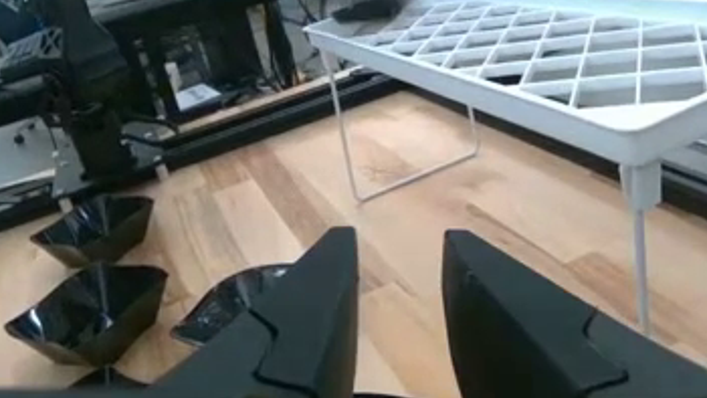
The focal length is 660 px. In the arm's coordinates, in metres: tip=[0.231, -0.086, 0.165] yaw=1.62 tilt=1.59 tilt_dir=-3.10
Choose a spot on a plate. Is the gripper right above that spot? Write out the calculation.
Plate: at (368, 5)
Going straight down, the gripper lands: below the image
Error right in the image: about 0.010 m
Error up in the image: about 0.415 m
Image right, in the arm's axes = (cos(yaw), sin(yaw)) = (cos(1.62), sin(1.62)) = (-0.049, 0.999)
Image up, in the arm's axes = (-sin(yaw), cos(yaw)) = (-0.999, -0.049)
Move = error right * image right + error up * image up = 0.010 * (-0.049, 0.999) + 0.415 * (-0.999, -0.049) = (-0.415, -0.010) m
Target = tip + move = (0.231, -0.086) + (-0.415, -0.010) = (-0.184, -0.096) m
Distance to move = sqrt((-0.415)^2 + (-0.010)^2) = 0.415 m
Lined up (within 0.02 m)? 0.415 >= 0.02, so no
